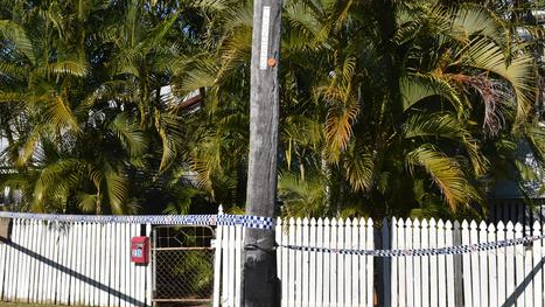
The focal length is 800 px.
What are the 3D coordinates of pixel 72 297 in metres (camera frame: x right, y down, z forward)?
(-3.39, 2.44, 13.76)

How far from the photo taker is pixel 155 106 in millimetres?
13821

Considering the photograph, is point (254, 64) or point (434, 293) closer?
point (254, 64)

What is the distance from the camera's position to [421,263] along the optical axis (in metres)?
10.8

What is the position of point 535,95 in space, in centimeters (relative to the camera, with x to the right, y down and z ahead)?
(372, -83, 1128)

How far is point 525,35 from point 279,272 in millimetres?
5315

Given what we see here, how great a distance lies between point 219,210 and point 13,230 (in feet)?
15.5

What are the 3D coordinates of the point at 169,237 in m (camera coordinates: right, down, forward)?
(-1.81, 1.48, 14.20)

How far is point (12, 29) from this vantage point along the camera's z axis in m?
13.8

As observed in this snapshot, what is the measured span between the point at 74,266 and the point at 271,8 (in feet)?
24.8

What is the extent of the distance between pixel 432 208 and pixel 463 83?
191 centimetres

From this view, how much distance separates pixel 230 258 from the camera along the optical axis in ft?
39.9

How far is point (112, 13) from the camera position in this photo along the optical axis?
14.1m

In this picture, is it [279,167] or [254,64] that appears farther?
[279,167]

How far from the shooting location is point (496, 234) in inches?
403

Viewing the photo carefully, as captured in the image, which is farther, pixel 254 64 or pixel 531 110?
pixel 531 110

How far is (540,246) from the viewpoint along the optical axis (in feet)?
32.6

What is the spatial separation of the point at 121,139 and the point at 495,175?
625 cm

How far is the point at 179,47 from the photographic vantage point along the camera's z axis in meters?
14.0

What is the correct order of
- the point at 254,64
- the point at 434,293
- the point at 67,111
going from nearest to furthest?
the point at 254,64 < the point at 434,293 < the point at 67,111

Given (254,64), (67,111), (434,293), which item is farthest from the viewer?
(67,111)

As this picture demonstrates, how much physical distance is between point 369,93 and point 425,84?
2.82 ft

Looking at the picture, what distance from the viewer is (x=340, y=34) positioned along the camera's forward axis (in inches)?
452
